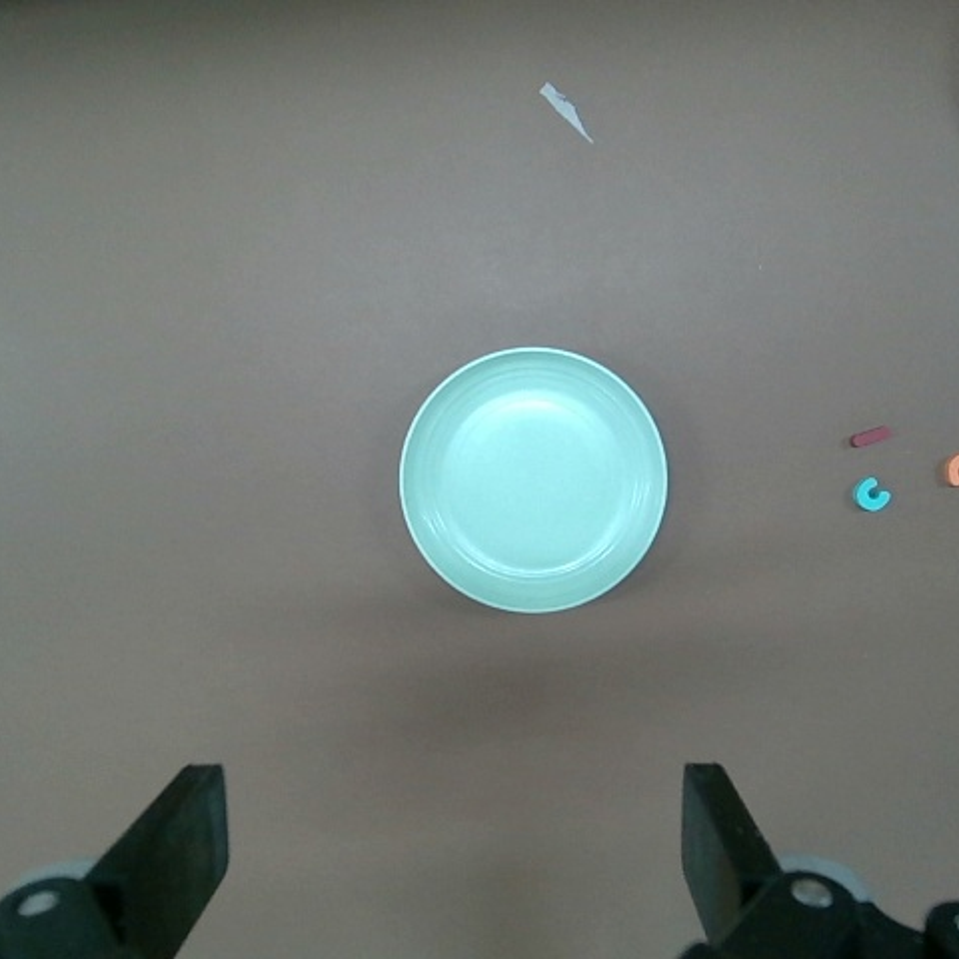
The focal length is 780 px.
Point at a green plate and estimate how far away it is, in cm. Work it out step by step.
Pixel: (532, 454)
Edges: (400, 480), (666, 480)
Span in the image = 666 - 400 = 266 px
Real span ~ 19.7 cm
Depth = focal length * real span / span in the image = 780 * 19.7 / 266 = 57.8 cm
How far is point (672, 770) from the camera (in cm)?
61.7
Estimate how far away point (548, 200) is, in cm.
57.5
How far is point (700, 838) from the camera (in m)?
0.137
